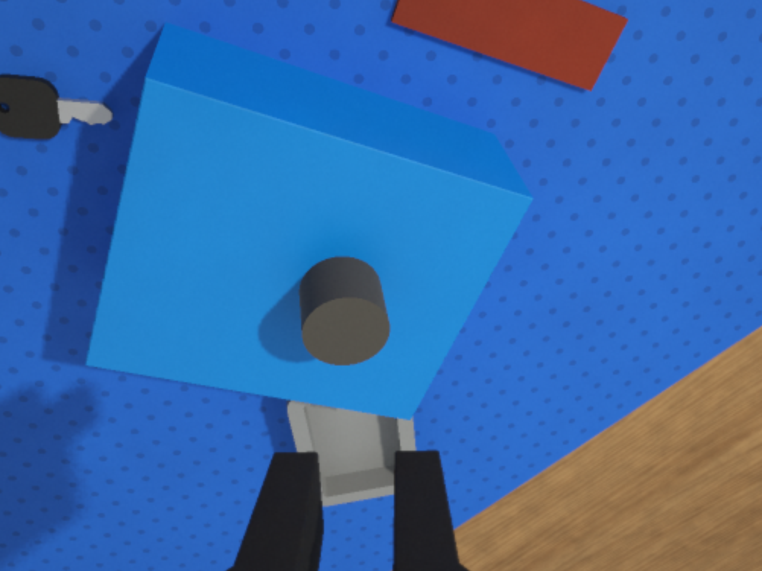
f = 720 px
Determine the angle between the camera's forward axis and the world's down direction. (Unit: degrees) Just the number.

37

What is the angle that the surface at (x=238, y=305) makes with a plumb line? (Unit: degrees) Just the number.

90

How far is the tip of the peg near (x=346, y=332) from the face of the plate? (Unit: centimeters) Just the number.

2.5

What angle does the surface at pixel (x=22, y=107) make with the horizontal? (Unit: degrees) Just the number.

0

